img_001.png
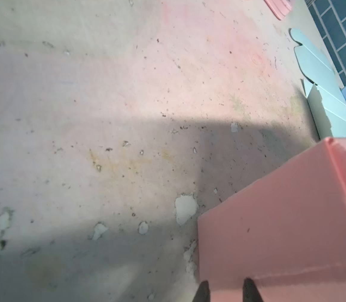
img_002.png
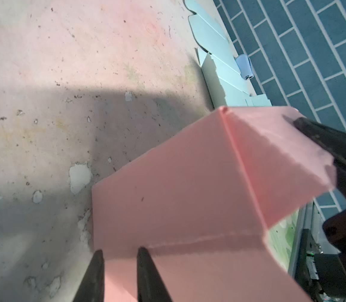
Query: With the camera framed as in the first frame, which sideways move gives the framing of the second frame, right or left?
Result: Right
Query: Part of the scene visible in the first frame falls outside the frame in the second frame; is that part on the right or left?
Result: Left
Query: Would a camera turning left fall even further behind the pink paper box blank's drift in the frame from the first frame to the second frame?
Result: No
